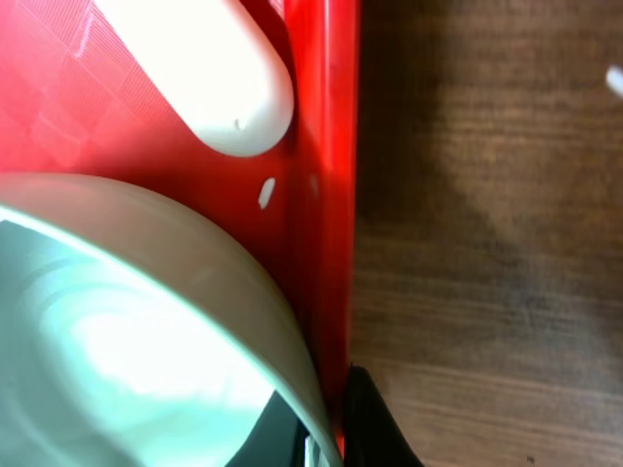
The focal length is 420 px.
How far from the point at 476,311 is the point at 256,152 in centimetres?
5.7

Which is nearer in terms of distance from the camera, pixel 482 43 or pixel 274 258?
pixel 482 43

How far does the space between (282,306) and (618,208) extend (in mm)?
66

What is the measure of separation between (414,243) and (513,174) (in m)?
0.023

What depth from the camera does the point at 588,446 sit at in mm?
98

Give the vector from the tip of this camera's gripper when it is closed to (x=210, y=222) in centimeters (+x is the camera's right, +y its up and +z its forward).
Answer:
(-2.5, 3.7, 0.1)

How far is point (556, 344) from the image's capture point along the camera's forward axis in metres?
0.087

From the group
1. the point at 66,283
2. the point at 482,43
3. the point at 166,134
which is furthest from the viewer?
the point at 66,283

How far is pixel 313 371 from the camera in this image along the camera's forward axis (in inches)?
3.33

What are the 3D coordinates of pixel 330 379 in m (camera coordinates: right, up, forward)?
(0.004, -0.029, 0.082)

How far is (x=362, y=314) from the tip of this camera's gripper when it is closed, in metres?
0.018

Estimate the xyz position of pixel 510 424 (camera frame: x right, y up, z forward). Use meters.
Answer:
(0.049, -0.047, 0.101)

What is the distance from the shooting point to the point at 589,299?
0.081 meters

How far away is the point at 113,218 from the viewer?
7.6 cm

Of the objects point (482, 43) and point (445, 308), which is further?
point (445, 308)

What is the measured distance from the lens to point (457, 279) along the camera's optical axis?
0.286ft

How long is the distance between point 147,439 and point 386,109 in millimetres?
123

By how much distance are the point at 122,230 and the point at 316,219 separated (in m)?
0.034

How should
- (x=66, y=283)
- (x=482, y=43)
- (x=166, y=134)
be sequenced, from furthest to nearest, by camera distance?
(x=66, y=283) > (x=166, y=134) > (x=482, y=43)

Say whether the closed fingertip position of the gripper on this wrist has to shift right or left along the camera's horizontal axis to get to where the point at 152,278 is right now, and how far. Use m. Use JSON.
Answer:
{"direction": "left", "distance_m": 0.028}

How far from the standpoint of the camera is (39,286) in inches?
4.42

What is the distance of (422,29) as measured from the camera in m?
0.068

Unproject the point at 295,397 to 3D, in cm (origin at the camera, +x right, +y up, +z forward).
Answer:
(-0.3, -2.7, 7.1)

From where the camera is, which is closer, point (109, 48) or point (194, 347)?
point (109, 48)

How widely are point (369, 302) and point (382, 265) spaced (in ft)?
0.035

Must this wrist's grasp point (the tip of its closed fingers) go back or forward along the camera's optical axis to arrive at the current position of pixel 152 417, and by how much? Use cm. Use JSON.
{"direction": "forward", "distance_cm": 3.5}

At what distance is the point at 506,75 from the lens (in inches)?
2.65
